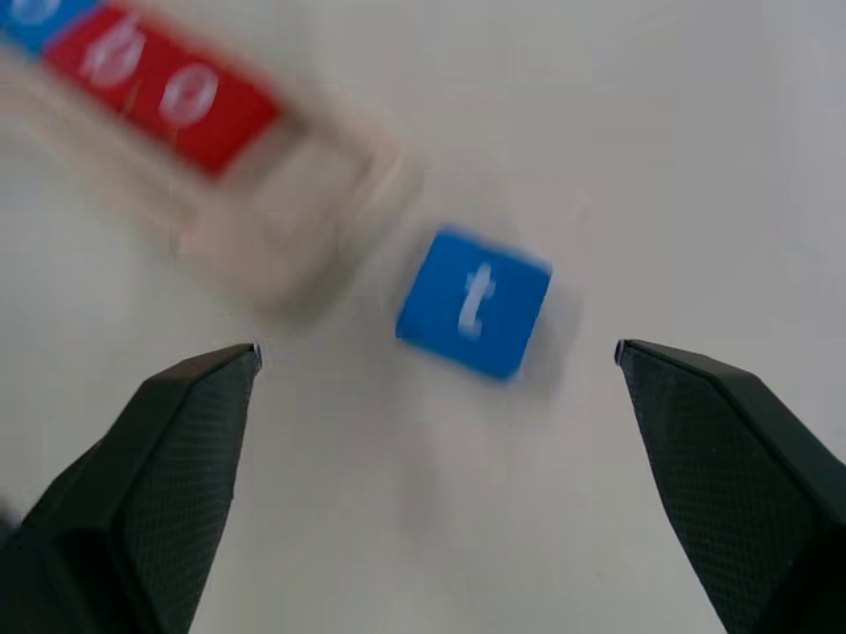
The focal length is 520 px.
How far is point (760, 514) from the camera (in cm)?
6.4
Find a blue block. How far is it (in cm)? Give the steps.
Pixel: (471, 309)
Edges: (417, 278), (532, 326)
Span in pixels = √((532 - 417)² + (326 - 278)²) = 125 px
True span ≈ 3.5 cm
Depth = focal length · true span / span in pixels = 520 · 3.5 / 125 = 14.6 cm
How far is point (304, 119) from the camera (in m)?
0.18
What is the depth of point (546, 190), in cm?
18.0
